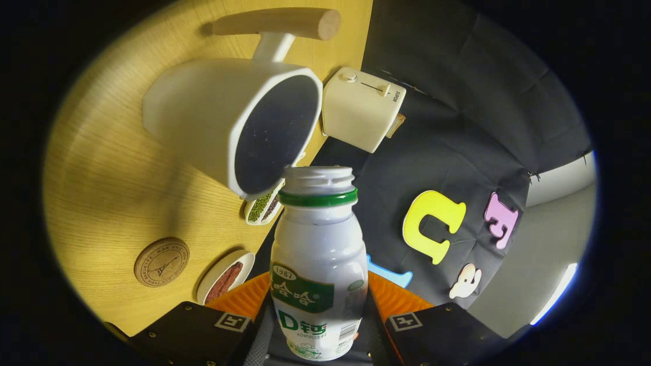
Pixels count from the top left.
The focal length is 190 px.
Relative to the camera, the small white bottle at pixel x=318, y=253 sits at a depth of 0.08 meters.
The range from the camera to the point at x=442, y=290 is 0.71 meters.
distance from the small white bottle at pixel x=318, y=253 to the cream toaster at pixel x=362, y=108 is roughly 0.35 meters
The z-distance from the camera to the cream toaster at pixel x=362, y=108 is 0.35 meters.
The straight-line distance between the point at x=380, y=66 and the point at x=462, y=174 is 0.83 meters.
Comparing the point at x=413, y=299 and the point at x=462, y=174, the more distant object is the point at x=462, y=174.
